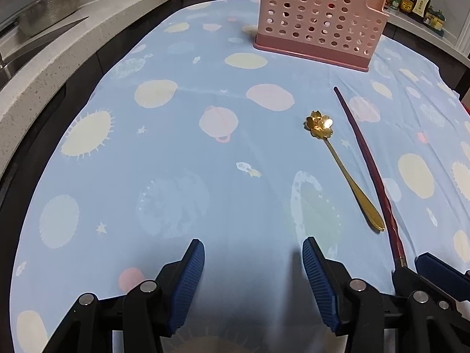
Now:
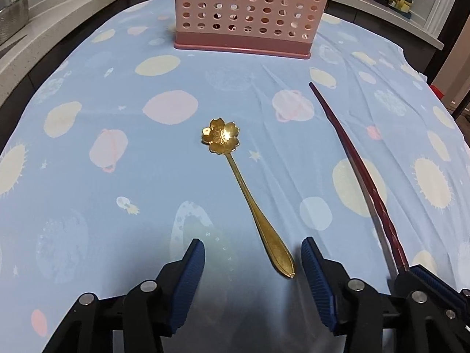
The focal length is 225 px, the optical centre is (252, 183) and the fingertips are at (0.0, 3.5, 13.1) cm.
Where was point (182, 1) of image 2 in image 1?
[267, 8]
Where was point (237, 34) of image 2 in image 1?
[313, 43]
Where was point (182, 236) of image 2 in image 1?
[299, 197]
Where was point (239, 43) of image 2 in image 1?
[313, 51]
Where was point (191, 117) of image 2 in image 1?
[291, 107]
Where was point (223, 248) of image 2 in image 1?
[332, 208]
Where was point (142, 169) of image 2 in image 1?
[257, 142]
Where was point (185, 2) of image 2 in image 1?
[270, 9]
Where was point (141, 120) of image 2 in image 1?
[247, 103]
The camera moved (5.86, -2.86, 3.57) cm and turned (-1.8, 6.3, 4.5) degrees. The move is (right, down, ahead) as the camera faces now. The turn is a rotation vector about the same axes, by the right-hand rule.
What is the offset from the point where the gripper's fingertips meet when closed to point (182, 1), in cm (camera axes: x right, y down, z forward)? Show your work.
Same point in image 1: (267, 8)
Lens distortion: too large to triangulate
Depth by eye ≈ 18.9 cm
Right of the camera ≈ -8.2 cm
Down from the camera ≈ -21.2 cm
From the fingertips = (right, down, depth) - fingertips = (-8.2, -21.2, 18.9) - (0.0, 3.5, 13.1) = (-8.2, -24.7, 5.8) cm
Is that point where the fingertips would close? no
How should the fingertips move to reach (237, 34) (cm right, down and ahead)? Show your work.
Same point in image 1: (313, 43)
Lens distortion: too large to triangulate
Depth by eye ≈ 23.2 cm
Right of the camera ≈ -1.8 cm
Down from the camera ≈ -18.3 cm
From the fingertips = (right, down, depth) - fingertips = (-1.8, -18.3, 23.2) - (0.0, 3.5, 13.1) = (-1.8, -21.8, 10.1) cm
Is that point where the fingertips would close? no
